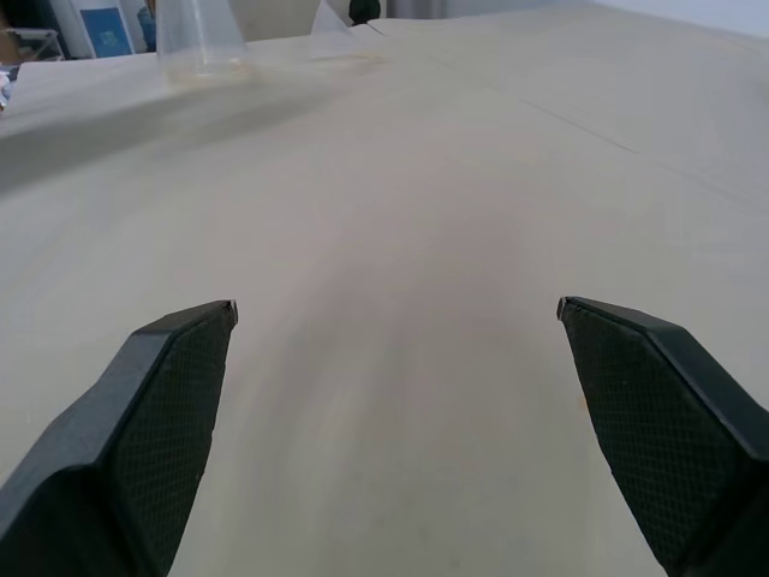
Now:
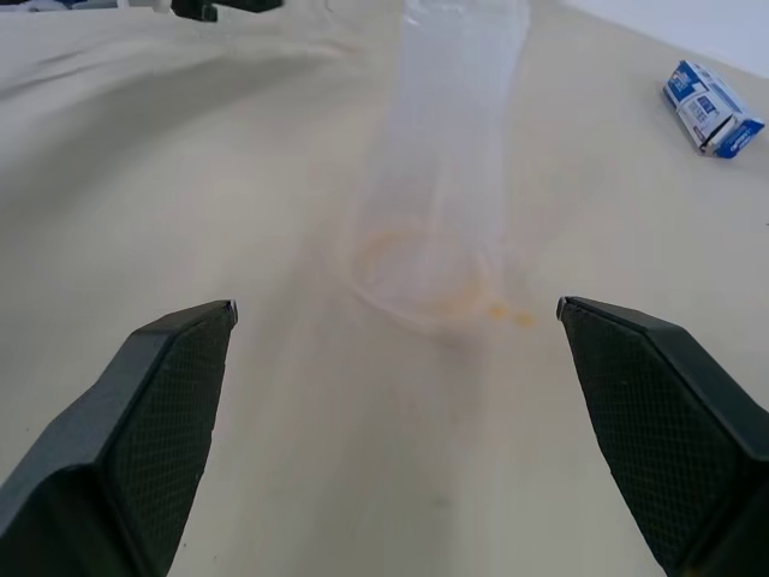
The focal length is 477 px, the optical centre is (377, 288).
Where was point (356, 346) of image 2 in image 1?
[375, 429]
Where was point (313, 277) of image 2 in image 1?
[331, 326]
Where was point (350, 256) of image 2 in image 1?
[383, 299]
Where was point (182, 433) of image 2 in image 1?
on the gripper
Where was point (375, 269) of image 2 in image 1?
[415, 317]
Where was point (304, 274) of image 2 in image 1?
[320, 323]
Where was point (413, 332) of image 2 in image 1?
[462, 409]
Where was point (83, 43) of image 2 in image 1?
[142, 84]
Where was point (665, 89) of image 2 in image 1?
out of view
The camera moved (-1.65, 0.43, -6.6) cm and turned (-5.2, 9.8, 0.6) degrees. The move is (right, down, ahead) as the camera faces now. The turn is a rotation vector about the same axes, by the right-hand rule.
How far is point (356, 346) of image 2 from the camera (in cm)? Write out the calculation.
In image 1: (375, 429)
Lens distortion: small
With the camera's turn undone = (375, 429) rotated by (5.2, -9.8, -0.6) degrees = (295, 385)
Disparity in x = 295 - 356 = -61 px
Pixels from centre = 295 - 377 = -82 px
Depth = (focal length * move right - pixels from centre * move ahead) / disparity = (477 * (-1.65) - (-82) * (-6.6)) / (-61) = (-787.05 - 541.2) / (-61) = -1328.25 / (-61) = 21.8 cm
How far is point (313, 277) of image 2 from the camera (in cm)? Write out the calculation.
In image 1: (331, 326)
Lens distortion: small
With the camera's turn undone = (331, 326) rotated by (5.2, -9.8, -0.6) degrees = (247, 284)
Disparity in x = 247 - 313 = -66 px
Pixels from centre = 247 - 377 = -130 px
Depth = (focal length * move right - pixels from centre * move ahead) / disparity = (477 * (-1.65) - (-130) * (-6.6)) / (-66) = (-787.05 - 858) / (-66) = -1645.05 / (-66) = 24.9 cm
